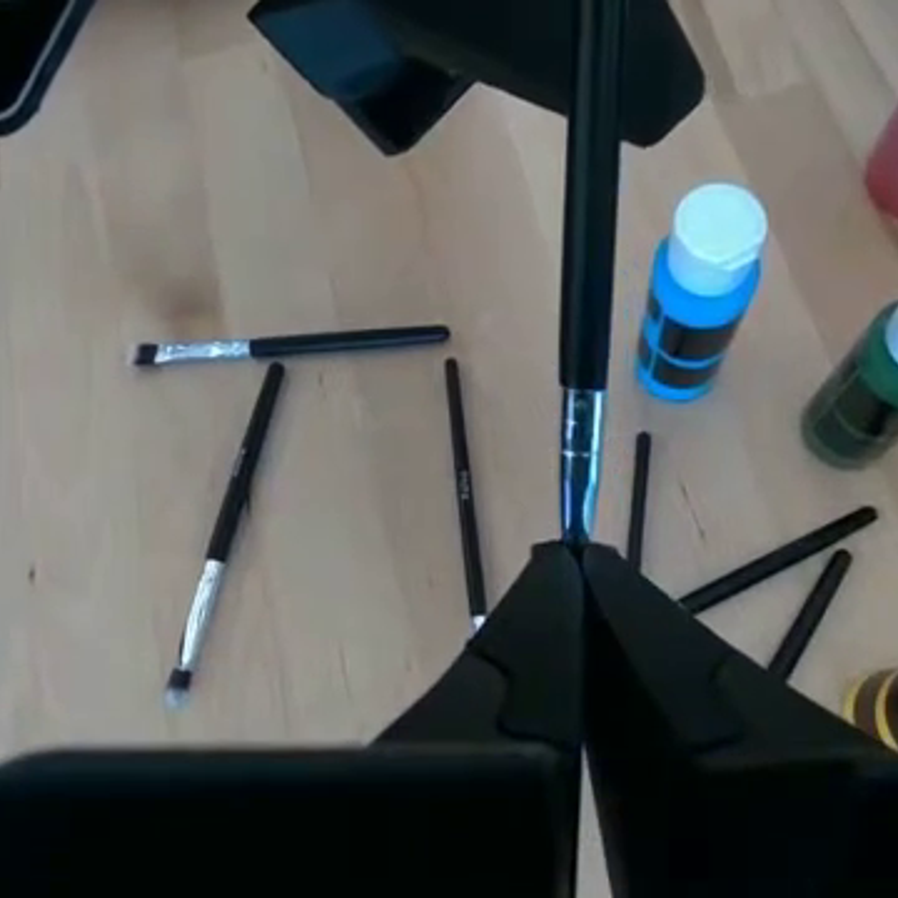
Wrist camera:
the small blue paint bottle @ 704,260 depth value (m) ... 0.236
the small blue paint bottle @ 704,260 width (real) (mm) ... 31
